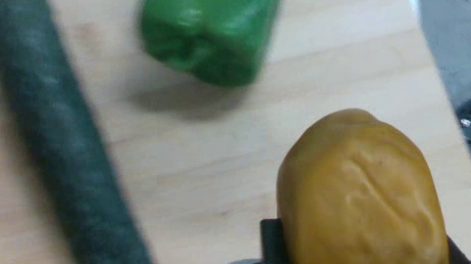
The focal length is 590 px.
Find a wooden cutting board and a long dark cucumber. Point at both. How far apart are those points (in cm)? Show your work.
Wooden cutting board: at (197, 149), depth ≈ 31.8 cm
Long dark cucumber: at (60, 133), depth ≈ 27.9 cm
Offset across the image ≈ 6.1 cm
Depth offset = 31.8 − 27.9 = 3.9 cm
Straight-line distance = √(offset across the image² + depth offset²) = √(6.1² + 3.9²) = 7.2 cm
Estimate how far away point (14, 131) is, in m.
0.31
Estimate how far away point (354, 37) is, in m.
0.34
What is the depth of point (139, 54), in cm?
32.7
